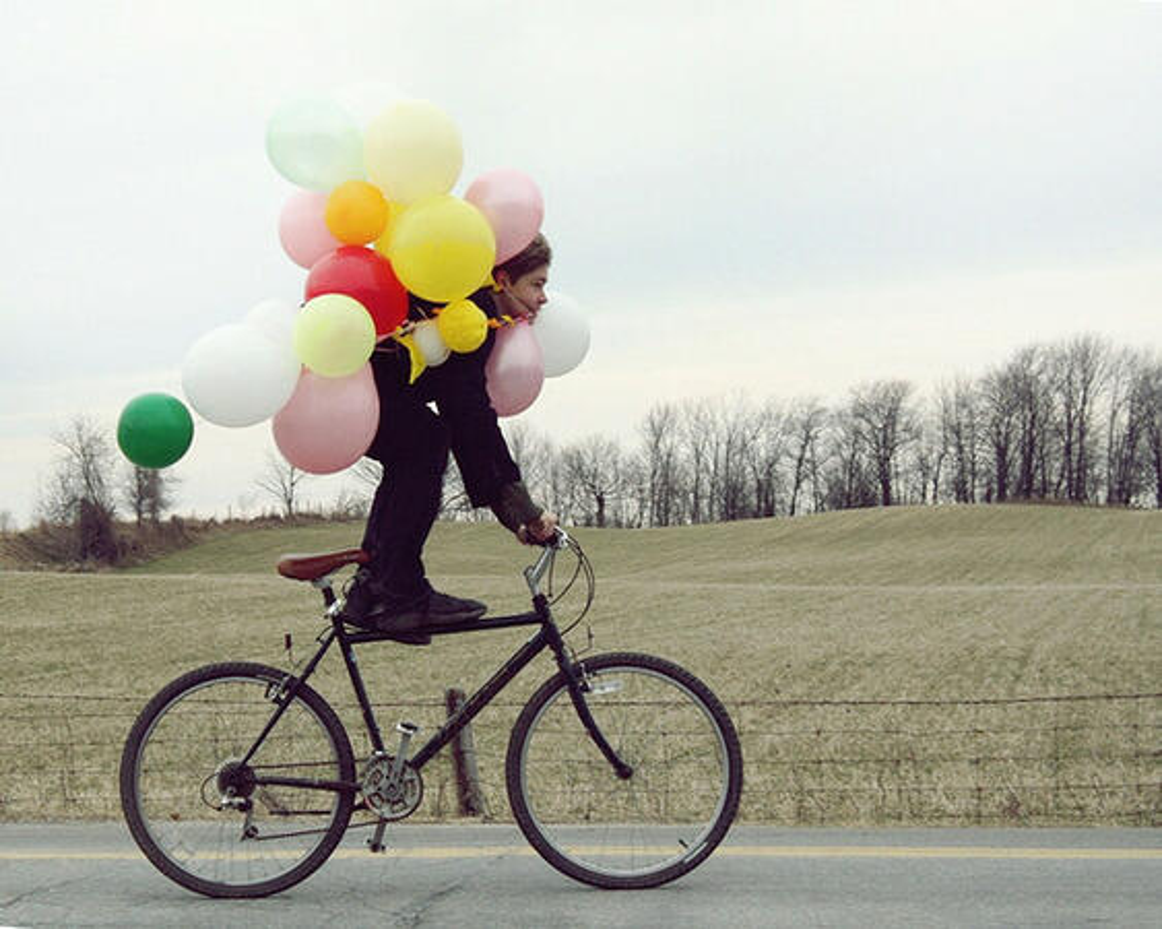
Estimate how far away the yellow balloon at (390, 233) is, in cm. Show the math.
Endpoints: (396, 203), (380, 255)
Actual size ≈ 18.2 cm
Size in the image = √((396 - 380)² + (255 - 203)²) = 54 px
Focal length ≈ 1320 px
Depth = focal length · actual size / size in the image = 1320 · 18.2 / 54 = 444.9 cm
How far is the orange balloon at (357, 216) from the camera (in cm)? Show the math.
Endpoints: (324, 213), (390, 213)
Actual size ≈ 21.5 cm
Size in the image = 390 - 324 = 66 px
Depth = focal length · actual size / size in the image = 1320 · 21.5 / 66 = 430.0 cm
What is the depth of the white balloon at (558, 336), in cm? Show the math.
Endpoints: (556, 293), (556, 378)
Actual size ≈ 30.5 cm
Size in the image = 378 - 293 = 85 px
Depth = focal length · actual size / size in the image = 1320 · 30.5 / 85 = 473.6 cm
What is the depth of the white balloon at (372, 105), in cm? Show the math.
Endpoints: (350, 121), (398, 87)
Actual size ≈ 20.0 cm
Size in the image = √((398 - 350)² + (121 - 87)²) = 59 px
Depth = focal length · actual size / size in the image = 1320 · 20.0 / 59 = 447.5 cm
